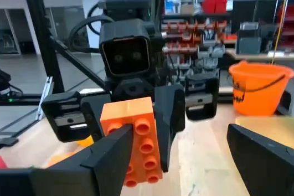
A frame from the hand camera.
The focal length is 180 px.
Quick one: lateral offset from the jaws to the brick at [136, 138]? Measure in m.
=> 0.027 meters to the left, more or less.
